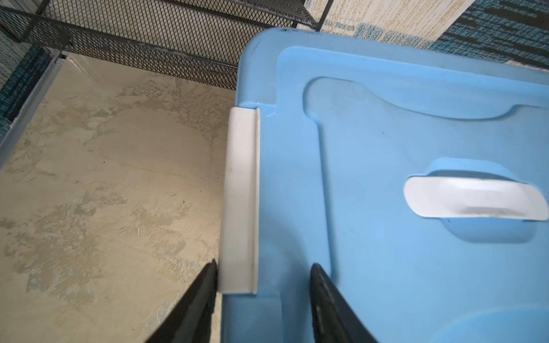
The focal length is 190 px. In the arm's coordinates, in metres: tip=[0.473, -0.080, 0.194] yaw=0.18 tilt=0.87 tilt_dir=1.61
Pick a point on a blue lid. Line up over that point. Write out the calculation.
Blue lid: at (376, 113)
Where the gripper would land: (261, 276)
Gap right in the image ≈ 0.080 m
Gap up in the image ≈ 0.095 m
Image right, in the arm's axes = (cos(yaw), sin(yaw)) = (cos(0.18), sin(0.18)) = (0.984, 0.179)
Image up, in the arm's axes = (-sin(yaw), cos(yaw)) = (-0.179, 0.984)
Move = gap right × image right + gap up × image up = 0.080 × (0.984, 0.179) + 0.095 × (-0.179, 0.984) = (0.062, 0.108) m
Target = tip + move = (0.473, -0.080) + (0.062, 0.108) = (0.535, 0.028) m
Length of the move = √(0.062² + 0.108²) = 0.125 m
Lined up to begin with (within 0.02 m)? 0.125 ≥ 0.02, so no
